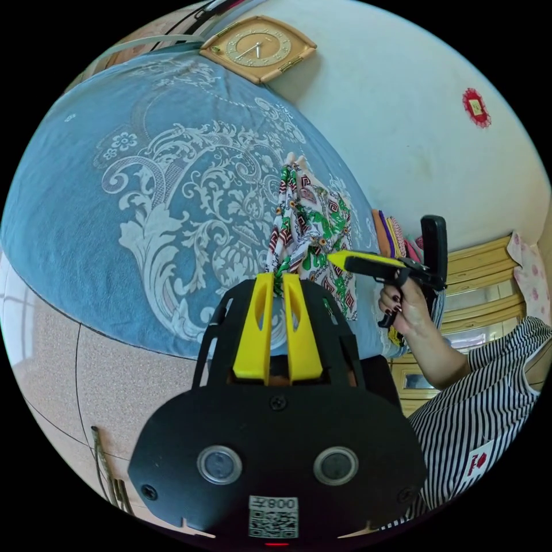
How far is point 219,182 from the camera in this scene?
0.793ft

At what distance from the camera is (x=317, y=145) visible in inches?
25.34

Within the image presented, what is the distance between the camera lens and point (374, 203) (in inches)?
47.19

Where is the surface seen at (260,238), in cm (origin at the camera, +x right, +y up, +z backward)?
(-3.0, 7.5, -28.2)

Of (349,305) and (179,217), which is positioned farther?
(349,305)

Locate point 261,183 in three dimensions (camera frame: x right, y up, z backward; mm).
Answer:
(-35, 212, -317)

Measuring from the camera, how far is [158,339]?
15.8 centimetres

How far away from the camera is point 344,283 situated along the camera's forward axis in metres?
0.423

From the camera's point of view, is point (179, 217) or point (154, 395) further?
point (154, 395)

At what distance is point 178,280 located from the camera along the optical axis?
17.4 centimetres

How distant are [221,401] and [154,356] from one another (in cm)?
83.0

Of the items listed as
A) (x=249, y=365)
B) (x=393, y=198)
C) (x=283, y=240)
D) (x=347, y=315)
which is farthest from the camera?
(x=393, y=198)

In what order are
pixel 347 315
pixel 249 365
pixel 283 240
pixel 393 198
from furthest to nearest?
1. pixel 393 198
2. pixel 347 315
3. pixel 283 240
4. pixel 249 365

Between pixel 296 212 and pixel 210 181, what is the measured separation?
19.3 centimetres

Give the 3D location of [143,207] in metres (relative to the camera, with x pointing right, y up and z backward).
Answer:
(-0.172, 0.094, -0.151)

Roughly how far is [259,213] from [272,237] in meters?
0.054

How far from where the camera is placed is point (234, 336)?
2.94 inches

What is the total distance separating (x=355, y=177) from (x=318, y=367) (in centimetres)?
139.4

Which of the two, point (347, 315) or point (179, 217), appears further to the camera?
point (347, 315)

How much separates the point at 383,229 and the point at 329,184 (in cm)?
73.9

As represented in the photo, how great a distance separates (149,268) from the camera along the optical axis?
0.492 feet

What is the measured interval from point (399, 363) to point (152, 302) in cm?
242.2

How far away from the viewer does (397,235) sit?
1.011m
